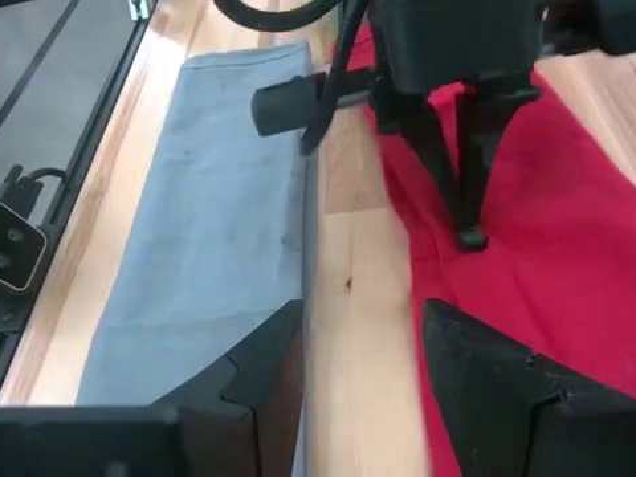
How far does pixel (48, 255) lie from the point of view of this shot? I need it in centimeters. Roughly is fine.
28
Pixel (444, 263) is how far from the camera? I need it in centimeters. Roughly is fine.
22
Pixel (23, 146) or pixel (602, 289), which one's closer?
pixel (602, 289)
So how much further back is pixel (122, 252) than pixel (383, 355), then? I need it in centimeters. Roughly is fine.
7
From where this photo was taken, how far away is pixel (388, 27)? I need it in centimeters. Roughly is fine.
13
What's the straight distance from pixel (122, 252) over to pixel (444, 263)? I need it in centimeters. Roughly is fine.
20
